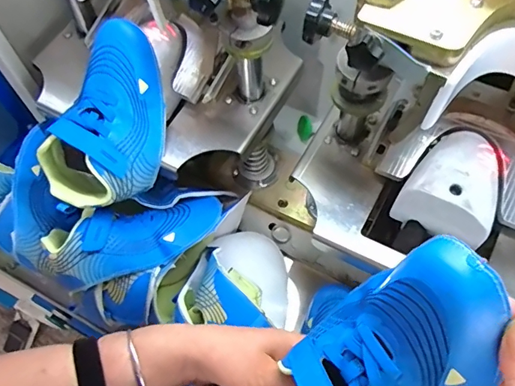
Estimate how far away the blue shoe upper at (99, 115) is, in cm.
50.9
